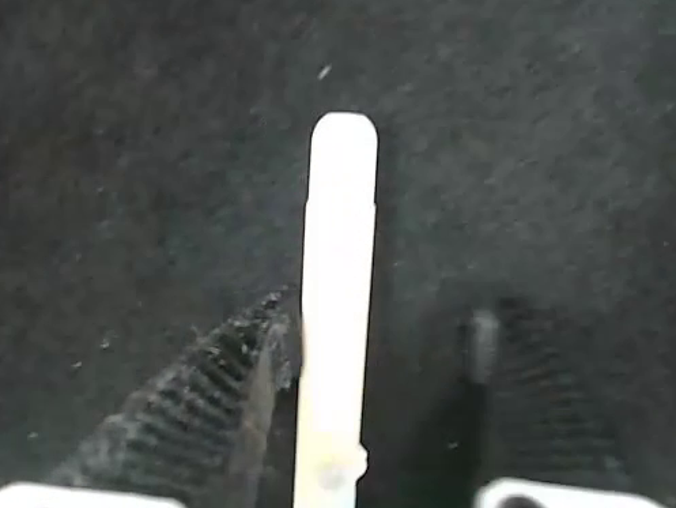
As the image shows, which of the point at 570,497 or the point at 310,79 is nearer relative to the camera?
the point at 570,497

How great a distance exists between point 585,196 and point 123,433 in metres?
0.091

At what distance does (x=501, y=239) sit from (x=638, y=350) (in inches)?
1.49

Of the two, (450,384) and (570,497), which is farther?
(450,384)

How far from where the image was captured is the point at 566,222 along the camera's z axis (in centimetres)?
11.9

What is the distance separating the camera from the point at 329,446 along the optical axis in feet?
0.423

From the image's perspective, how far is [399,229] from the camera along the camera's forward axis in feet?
0.400

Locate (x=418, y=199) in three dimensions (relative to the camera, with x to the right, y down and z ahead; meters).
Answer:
(0.016, -0.011, 0.119)

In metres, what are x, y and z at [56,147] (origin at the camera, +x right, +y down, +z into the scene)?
(-0.054, -0.021, 0.120)

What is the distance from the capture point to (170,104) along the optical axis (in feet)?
0.381

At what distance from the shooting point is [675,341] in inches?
4.96

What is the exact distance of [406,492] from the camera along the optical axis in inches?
5.43

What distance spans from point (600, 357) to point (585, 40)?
63 millimetres

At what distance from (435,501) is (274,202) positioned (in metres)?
0.075

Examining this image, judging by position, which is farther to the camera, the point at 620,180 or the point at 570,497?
the point at 620,180

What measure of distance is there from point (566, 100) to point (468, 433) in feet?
0.234

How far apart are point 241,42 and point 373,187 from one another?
1.44 inches

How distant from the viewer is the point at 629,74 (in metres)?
0.111

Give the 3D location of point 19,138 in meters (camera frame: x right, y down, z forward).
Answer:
(-0.061, -0.022, 0.120)

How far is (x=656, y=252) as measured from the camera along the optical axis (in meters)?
0.121

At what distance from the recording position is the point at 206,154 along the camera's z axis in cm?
11.8
